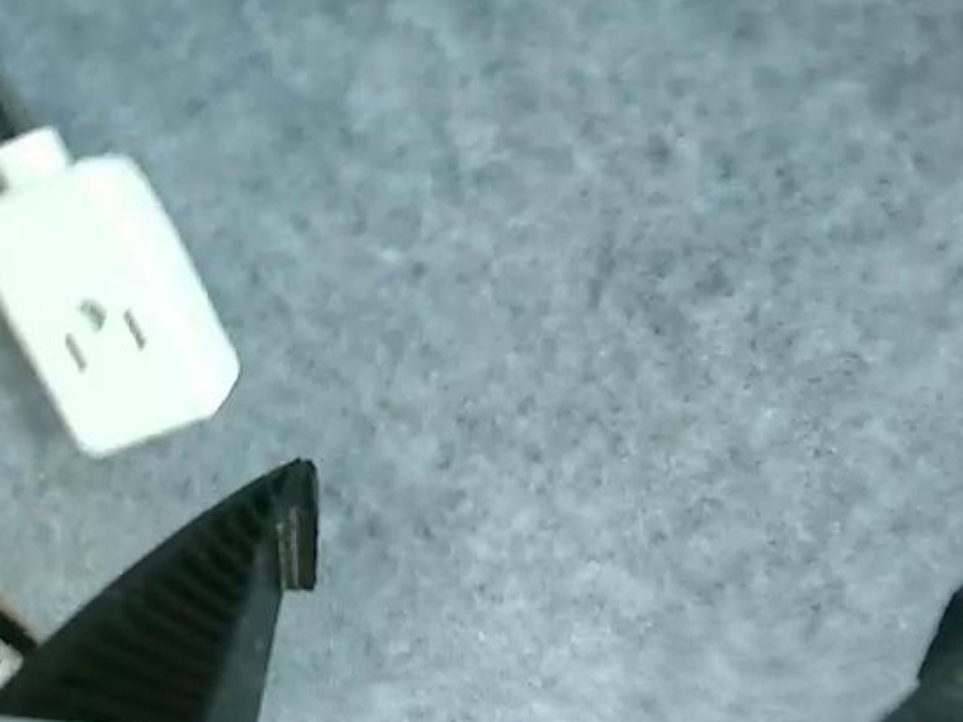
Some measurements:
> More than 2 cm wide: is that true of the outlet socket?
Yes
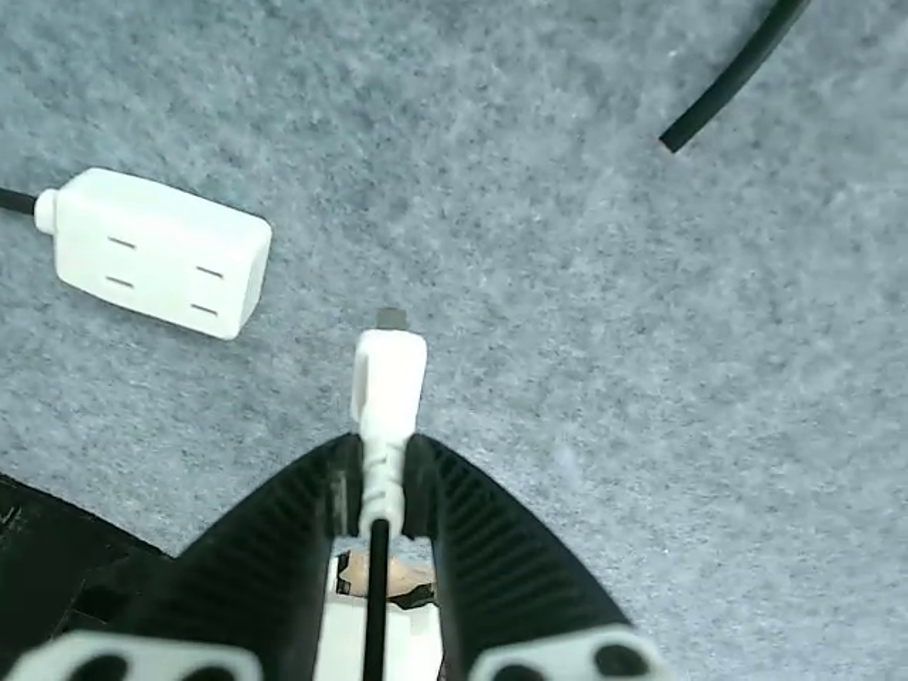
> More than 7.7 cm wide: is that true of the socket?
No
